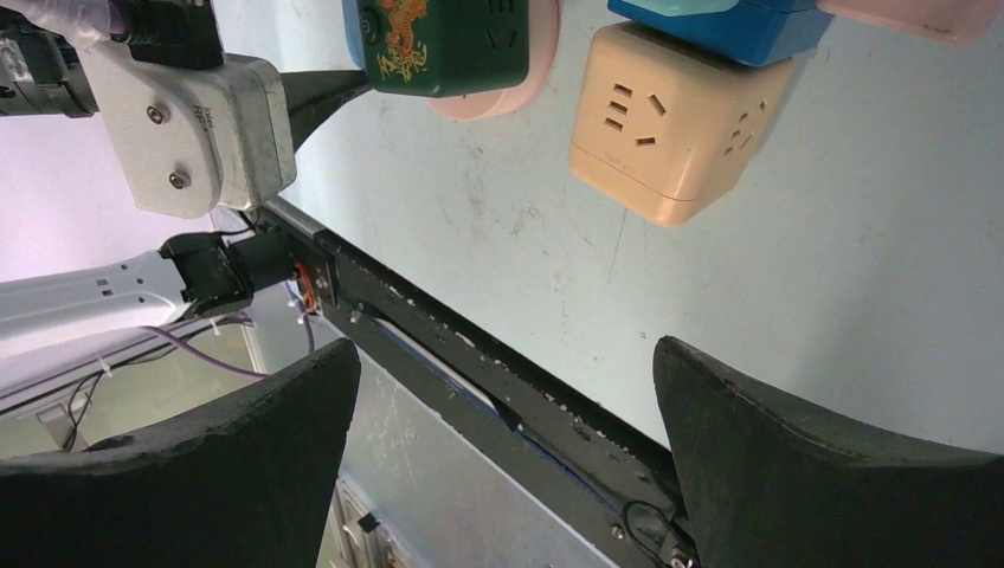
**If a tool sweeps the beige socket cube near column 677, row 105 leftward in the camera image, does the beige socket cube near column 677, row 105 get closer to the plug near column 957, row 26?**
no

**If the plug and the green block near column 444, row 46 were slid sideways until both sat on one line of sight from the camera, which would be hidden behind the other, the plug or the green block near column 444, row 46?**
the green block

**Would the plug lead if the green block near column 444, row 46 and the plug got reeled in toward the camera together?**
yes

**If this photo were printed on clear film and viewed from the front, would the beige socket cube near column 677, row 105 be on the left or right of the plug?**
left

